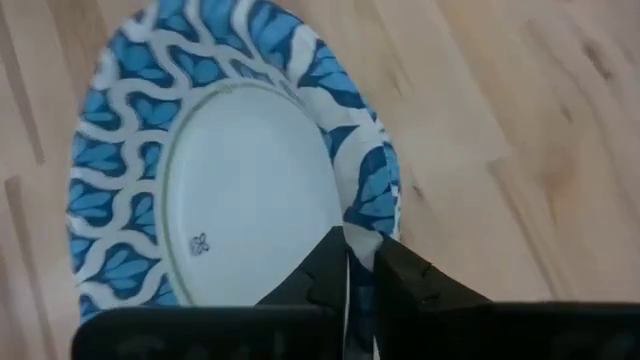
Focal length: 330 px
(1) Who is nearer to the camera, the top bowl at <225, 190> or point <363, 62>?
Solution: the top bowl at <225, 190>
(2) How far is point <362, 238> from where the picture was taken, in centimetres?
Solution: 9.0 centimetres
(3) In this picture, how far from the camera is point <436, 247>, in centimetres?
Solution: 23.2 centimetres
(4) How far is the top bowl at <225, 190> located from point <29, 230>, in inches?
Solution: 9.0 inches
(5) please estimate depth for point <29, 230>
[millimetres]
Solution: 274 millimetres
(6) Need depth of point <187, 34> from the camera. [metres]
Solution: 0.143 metres
